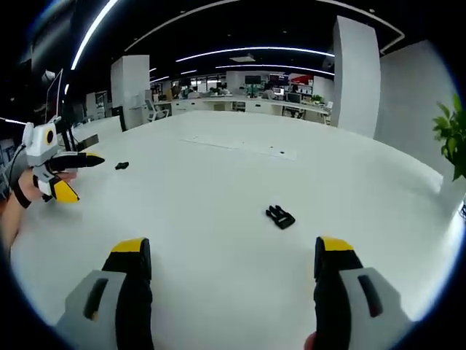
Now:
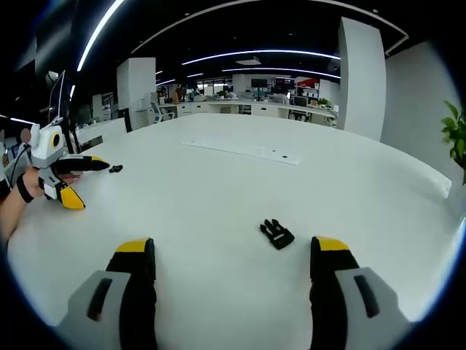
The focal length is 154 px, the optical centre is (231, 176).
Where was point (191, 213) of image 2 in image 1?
[202, 203]
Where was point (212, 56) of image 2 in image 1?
[206, 53]
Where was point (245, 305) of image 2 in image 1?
[259, 278]
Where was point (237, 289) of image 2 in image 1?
[252, 265]
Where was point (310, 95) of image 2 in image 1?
[304, 91]
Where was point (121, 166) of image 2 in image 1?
[127, 163]
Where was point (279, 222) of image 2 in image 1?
[281, 208]
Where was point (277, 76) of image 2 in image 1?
[271, 72]
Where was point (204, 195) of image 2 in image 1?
[212, 186]
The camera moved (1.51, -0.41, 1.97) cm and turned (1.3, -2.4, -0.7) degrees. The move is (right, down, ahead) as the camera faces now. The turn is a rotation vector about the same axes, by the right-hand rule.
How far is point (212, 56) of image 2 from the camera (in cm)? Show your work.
In image 1: (206, 53)
Lens distortion: too large to triangulate
Depth by eye ≈ 365.0 cm
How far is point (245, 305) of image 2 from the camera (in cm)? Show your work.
In image 1: (259, 278)
Lens distortion: too large to triangulate
Depth by eye ≈ 7.1 cm
